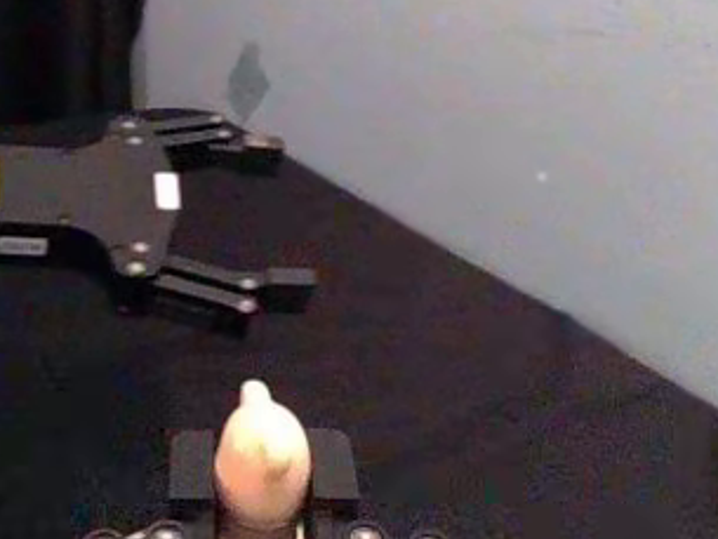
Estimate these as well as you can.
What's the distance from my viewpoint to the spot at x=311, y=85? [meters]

about 0.746m

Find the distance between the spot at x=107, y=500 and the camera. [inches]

about 15.7in

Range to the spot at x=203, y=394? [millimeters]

about 474mm

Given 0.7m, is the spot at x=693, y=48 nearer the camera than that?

yep

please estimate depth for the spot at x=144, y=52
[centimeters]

about 97.1cm

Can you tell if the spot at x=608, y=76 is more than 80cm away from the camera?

nope

